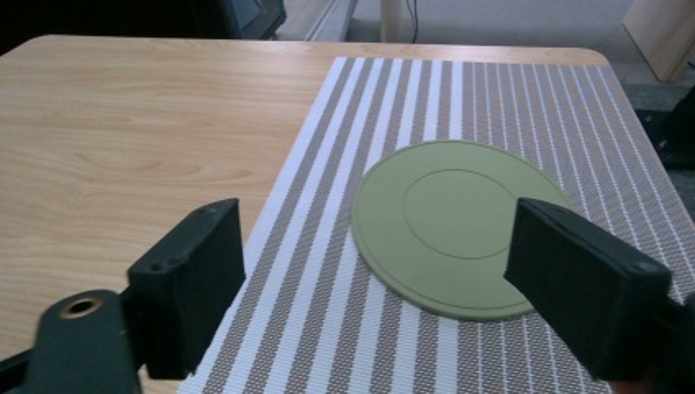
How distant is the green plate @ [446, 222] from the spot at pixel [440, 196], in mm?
25 mm

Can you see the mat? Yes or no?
yes

